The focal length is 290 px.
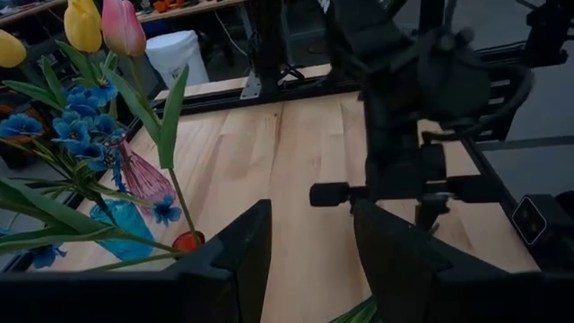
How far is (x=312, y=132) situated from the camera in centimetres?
61.4

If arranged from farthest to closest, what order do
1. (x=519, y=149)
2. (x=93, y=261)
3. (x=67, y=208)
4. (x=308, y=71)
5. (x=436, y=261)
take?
(x=519, y=149) → (x=308, y=71) → (x=93, y=261) → (x=67, y=208) → (x=436, y=261)

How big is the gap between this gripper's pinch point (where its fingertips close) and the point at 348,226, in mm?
328

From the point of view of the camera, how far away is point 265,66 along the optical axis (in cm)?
67.3

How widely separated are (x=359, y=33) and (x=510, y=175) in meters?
1.60

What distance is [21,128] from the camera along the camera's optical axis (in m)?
0.26

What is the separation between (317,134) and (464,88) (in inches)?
14.96

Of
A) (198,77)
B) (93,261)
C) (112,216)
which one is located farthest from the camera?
(198,77)

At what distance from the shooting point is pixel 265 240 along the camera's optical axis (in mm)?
90

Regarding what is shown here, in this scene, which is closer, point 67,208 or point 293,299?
point 67,208

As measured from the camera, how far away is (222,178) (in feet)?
1.82

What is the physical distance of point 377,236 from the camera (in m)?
0.08

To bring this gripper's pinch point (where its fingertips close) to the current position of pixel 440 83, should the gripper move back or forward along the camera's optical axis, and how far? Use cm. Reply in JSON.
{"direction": "forward", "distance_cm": 12.5}

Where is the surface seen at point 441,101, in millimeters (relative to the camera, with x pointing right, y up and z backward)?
(124, 51, -235)

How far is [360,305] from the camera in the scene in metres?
0.33

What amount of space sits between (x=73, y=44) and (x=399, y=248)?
39.9 cm

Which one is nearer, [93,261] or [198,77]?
[93,261]

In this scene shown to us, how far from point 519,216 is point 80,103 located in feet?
1.65

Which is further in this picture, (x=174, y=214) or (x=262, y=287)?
(x=174, y=214)

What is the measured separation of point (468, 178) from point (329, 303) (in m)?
0.21

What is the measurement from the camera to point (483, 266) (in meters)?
0.06

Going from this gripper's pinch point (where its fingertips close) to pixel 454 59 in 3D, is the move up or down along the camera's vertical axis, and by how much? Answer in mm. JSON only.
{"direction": "up", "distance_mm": 105}

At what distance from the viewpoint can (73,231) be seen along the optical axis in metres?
0.22

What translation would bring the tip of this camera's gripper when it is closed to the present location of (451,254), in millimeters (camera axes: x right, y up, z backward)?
(27, -1, 44)

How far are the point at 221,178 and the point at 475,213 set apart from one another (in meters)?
0.42

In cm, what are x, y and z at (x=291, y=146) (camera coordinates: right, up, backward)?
(0.4, 3.5, -59.0)

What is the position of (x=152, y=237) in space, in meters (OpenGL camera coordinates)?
(-0.221, -0.118, -0.467)
